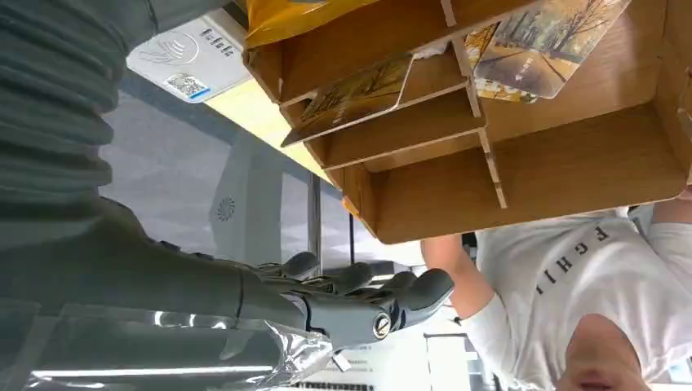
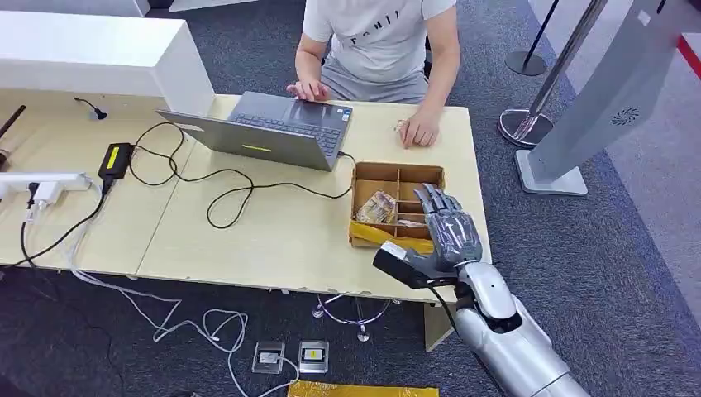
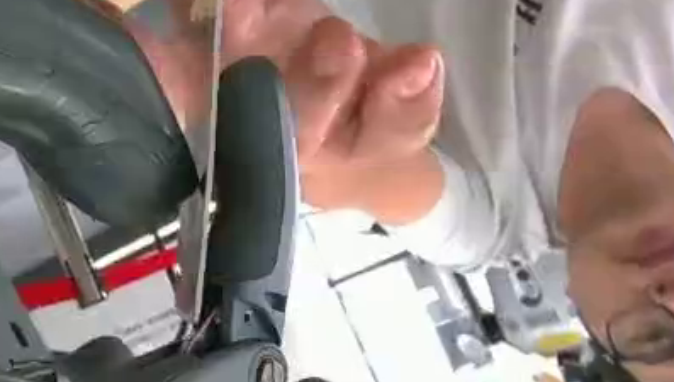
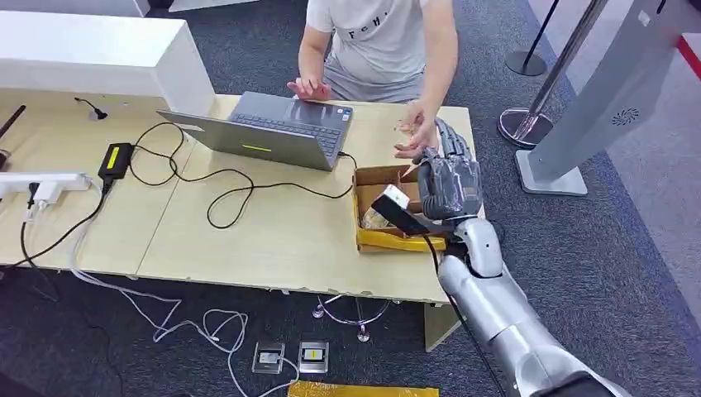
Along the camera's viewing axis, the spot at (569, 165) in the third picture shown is 29.5 inches out.
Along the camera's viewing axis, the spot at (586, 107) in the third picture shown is 29.7 inches out.
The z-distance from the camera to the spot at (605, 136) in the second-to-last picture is 29.0 inches.
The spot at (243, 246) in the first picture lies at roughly 49.6 inches from the camera.
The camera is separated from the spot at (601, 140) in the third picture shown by 29.0 inches.
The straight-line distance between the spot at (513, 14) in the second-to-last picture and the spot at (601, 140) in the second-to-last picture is 5.7 inches.
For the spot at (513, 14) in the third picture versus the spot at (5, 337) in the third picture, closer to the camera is the spot at (513, 14) in the third picture.
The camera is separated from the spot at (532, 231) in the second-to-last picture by 30.8 inches.
